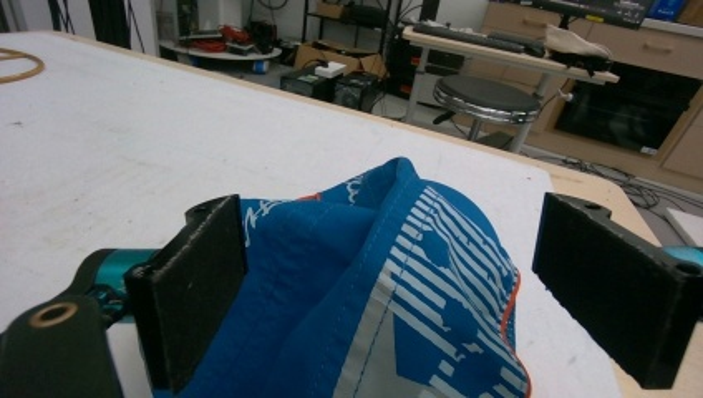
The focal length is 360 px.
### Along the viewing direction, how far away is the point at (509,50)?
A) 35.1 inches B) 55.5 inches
B)

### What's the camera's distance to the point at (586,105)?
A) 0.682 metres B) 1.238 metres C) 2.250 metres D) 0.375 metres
C)

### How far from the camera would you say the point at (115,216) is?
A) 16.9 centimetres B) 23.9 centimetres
B)

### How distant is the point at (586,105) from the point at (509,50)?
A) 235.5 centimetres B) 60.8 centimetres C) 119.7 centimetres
C)

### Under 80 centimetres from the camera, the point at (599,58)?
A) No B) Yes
A)

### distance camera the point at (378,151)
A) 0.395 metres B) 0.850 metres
A)

